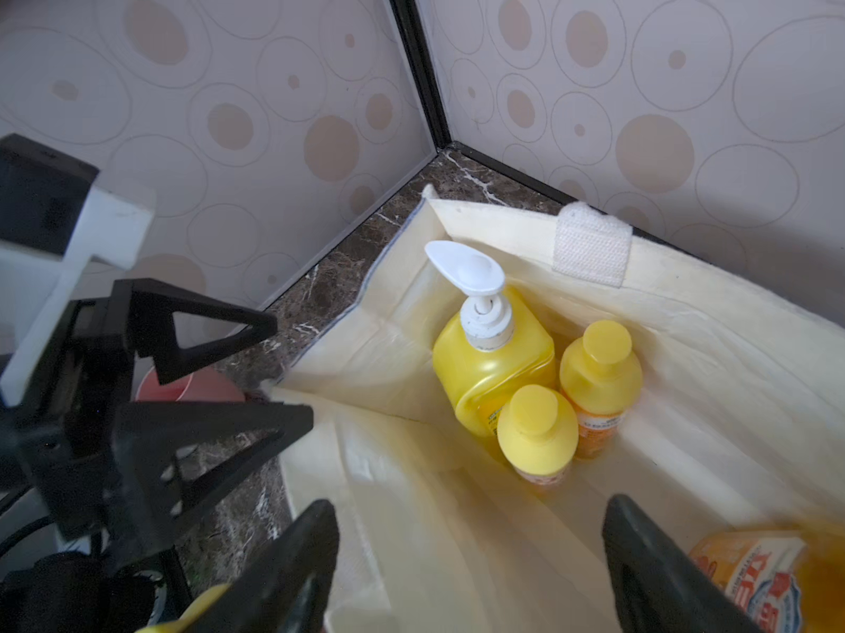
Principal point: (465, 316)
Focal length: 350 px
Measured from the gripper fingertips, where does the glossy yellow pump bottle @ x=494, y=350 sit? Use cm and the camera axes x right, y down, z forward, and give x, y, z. [1.6, -2.8, 14.5]
